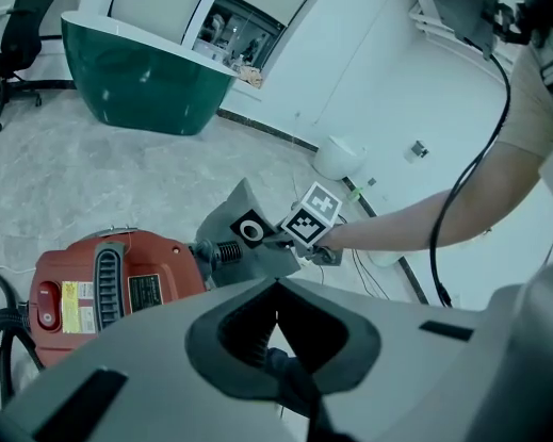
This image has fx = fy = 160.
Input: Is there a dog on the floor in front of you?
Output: No, there is no dog on the floor.
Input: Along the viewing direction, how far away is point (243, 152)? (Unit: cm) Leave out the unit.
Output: 125.8
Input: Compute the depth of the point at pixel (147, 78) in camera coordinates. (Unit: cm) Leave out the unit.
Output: 51.0
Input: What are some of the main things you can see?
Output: Green tub, red machine, person's arm, office chair
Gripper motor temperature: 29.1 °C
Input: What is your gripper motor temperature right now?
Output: My gripper motor temperature is 29.1 °C.
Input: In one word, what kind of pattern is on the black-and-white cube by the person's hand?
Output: Checkered
